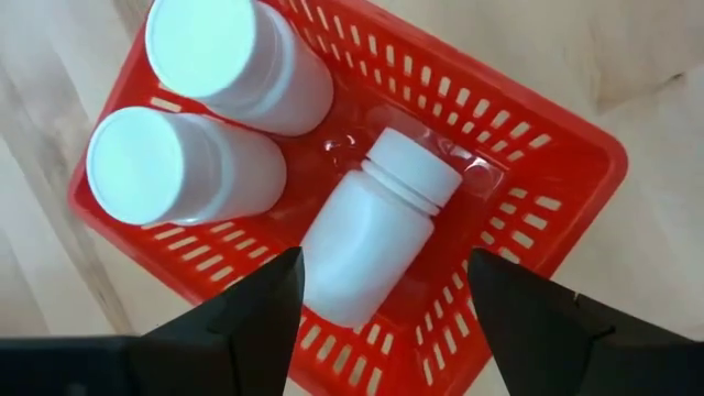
What is the distance that the fingertips are from the bottle near [372, 227]? Round it.

2 centimeters.

How far is the round cap near [411, 164] laterally from where the fingertips are? Round it.

Right 1 centimeter.

Would you say the red basket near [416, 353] is left or right of the gripper?

Right.

Could you estimate how far the red basket is from the camera? Round it.

15 centimeters.

